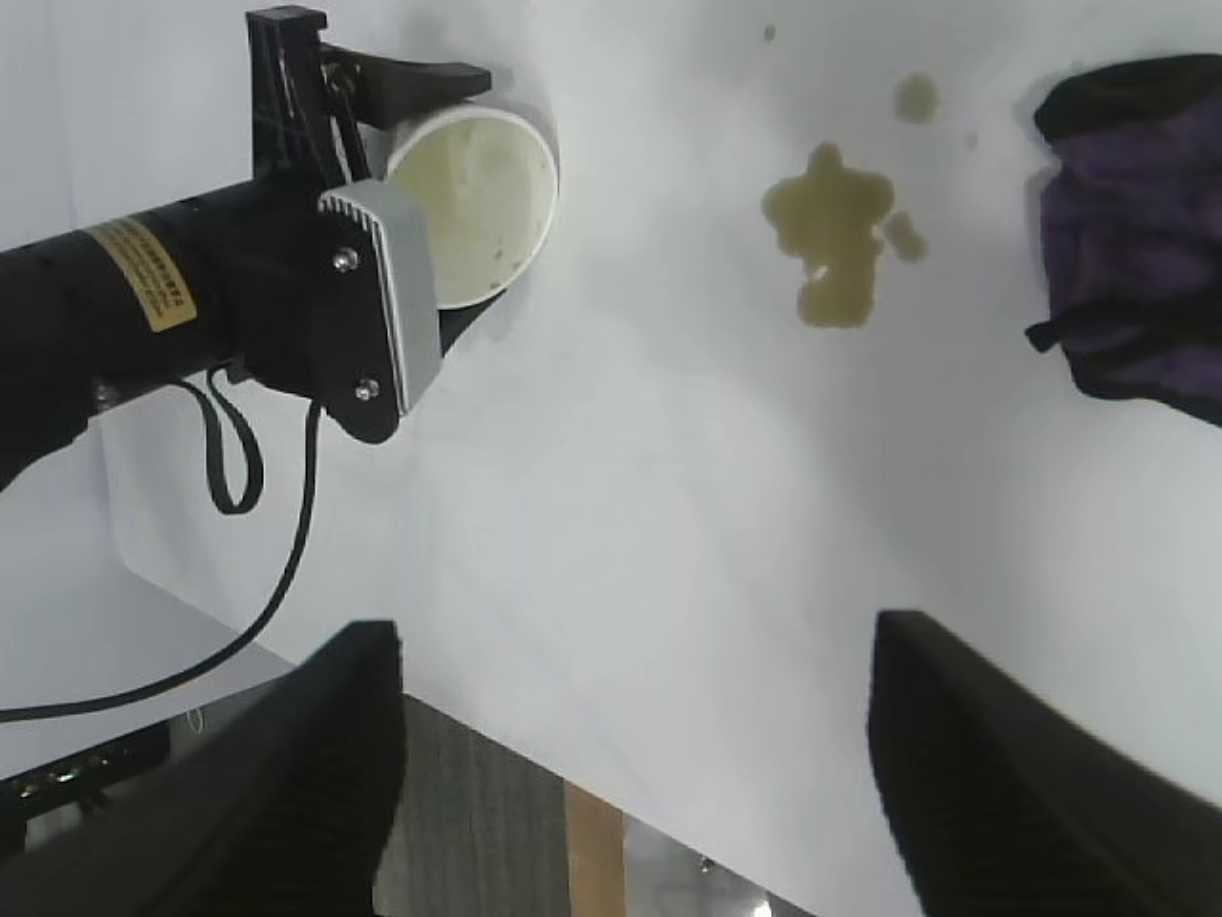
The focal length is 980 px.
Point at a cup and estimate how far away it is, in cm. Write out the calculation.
Position in the image: (480, 191)
Edges: (453, 108), (511, 284)
Apparent span = sqrt((511 - 453)**2 + (284 - 108)**2) = 185 px
Real span ~ 7.8 cm
Depth = focal length * real span / apparent span = 980 * 7.8 / 185 = 41.3 cm
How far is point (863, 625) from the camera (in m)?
0.352
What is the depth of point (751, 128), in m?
0.353
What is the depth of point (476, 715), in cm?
51.4
